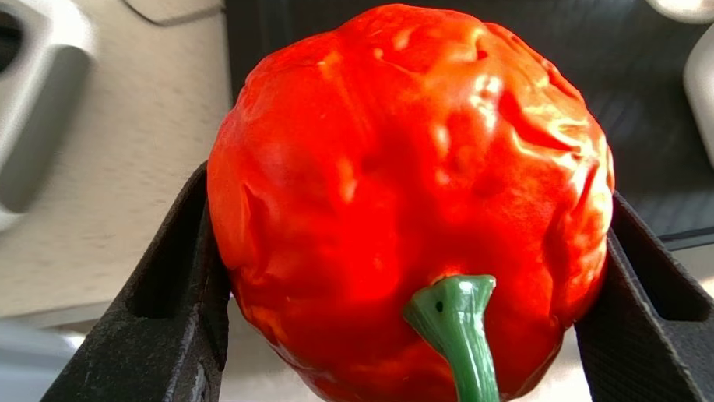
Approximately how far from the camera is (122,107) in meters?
0.35

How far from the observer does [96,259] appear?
1.013ft

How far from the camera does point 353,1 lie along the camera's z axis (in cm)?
36.4

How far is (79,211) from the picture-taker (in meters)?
0.32

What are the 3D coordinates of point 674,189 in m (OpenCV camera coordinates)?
(0.192, -0.007, 0.309)

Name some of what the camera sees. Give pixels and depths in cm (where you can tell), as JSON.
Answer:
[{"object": "counter", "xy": [165, 135], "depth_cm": 33.9}, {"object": "wrinkled red pepper", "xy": [406, 198]}, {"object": "green stem", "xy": [458, 338]}]

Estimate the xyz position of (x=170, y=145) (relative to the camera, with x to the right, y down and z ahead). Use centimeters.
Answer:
(-12.3, -3.7, 33.6)

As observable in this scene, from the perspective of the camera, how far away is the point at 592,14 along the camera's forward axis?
356mm

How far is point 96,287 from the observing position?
302 millimetres

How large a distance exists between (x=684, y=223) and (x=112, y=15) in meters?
0.41

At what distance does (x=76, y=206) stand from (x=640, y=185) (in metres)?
0.35

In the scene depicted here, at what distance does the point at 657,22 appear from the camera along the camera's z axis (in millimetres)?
352

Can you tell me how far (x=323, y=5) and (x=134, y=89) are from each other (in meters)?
0.15

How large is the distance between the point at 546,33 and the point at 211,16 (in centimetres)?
24.3

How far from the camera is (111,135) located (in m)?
0.34
